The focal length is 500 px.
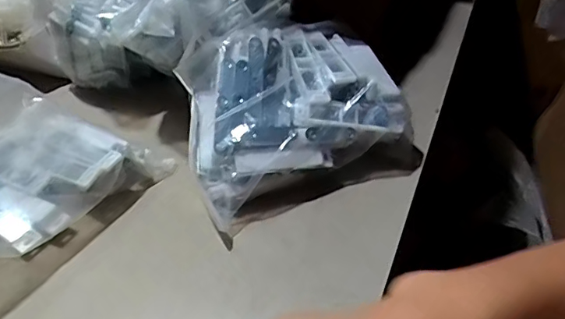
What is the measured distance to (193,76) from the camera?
449 mm

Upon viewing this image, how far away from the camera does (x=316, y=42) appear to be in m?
0.464

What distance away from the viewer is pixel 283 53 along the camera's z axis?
1.452 ft

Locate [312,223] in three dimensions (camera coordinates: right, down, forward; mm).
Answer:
(25, 51, 405)

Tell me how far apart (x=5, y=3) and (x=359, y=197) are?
494 mm

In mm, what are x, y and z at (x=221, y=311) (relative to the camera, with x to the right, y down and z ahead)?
(-43, 106, 352)

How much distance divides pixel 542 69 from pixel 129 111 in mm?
674

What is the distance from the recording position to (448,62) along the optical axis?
0.554 metres

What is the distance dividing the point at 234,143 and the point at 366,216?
122 mm

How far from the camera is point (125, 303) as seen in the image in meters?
0.361

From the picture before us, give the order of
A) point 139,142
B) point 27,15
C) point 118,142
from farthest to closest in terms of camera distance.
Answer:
point 27,15, point 139,142, point 118,142

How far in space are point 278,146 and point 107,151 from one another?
0.146m

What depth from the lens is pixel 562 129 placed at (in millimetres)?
764

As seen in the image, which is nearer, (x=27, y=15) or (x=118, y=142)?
(x=118, y=142)

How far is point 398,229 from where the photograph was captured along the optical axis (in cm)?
39.5

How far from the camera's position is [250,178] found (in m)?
0.401

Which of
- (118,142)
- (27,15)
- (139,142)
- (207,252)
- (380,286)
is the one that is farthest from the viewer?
(27,15)

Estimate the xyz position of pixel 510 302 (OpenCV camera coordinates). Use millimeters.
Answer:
(114, 71, 251)

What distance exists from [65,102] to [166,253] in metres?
0.260

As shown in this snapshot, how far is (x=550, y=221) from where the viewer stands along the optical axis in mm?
792

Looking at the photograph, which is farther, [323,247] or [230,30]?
[230,30]

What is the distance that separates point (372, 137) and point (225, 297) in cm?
17.7

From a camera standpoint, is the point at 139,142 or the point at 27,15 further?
the point at 27,15
